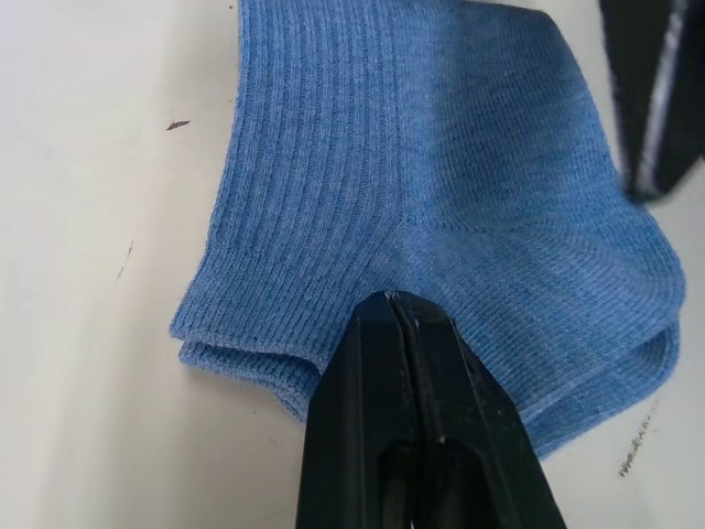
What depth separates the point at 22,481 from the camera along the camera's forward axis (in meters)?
0.091

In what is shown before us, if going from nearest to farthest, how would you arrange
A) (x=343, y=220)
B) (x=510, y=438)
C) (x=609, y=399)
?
(x=510, y=438) < (x=609, y=399) < (x=343, y=220)

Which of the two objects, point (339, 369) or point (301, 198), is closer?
point (339, 369)

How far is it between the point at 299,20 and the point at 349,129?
0.038 m

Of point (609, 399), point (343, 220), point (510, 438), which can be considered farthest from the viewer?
point (343, 220)

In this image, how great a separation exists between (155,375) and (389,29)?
0.112 metres

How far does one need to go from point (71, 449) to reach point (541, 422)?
0.324ft

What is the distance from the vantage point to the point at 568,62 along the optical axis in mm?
121

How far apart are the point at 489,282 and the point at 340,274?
0.032 meters

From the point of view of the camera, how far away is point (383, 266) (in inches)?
3.84

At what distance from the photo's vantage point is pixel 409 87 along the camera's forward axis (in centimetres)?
11.9

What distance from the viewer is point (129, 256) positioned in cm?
11.3

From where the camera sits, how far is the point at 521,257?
0.094m

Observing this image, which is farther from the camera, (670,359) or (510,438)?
(670,359)

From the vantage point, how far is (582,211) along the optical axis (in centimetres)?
9.9

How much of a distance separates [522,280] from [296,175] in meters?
0.057

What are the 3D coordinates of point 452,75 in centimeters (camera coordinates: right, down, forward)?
(2.8, -5.3, 12.2)

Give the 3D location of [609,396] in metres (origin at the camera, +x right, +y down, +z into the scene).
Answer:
(0.047, 0.025, 0.080)

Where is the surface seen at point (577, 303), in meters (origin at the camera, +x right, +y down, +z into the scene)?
(0.044, 0.008, 0.085)

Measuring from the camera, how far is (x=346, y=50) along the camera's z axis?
120 millimetres

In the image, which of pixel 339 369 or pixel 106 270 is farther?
pixel 106 270

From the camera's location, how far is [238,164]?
0.107 metres

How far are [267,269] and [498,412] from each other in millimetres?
56
